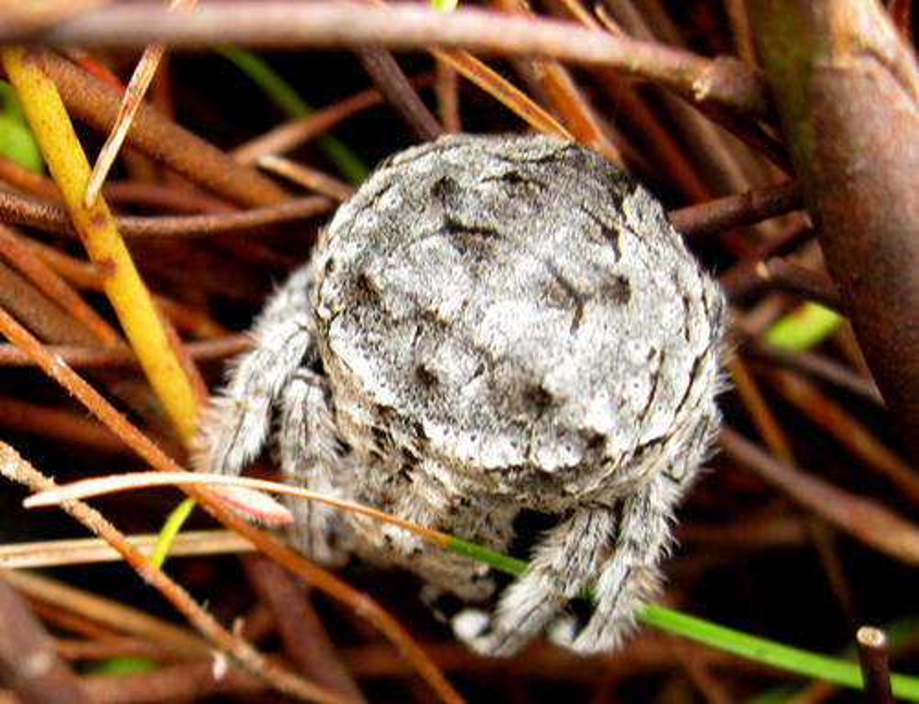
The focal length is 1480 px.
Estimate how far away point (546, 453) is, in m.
0.05
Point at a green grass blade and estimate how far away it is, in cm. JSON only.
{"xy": [294, 109], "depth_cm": 7.3}
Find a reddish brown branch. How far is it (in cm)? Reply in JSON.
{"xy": [737, 210], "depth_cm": 5.8}
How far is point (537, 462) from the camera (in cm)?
5.1
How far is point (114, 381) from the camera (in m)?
0.06
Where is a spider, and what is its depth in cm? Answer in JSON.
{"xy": [489, 379], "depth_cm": 5.1}
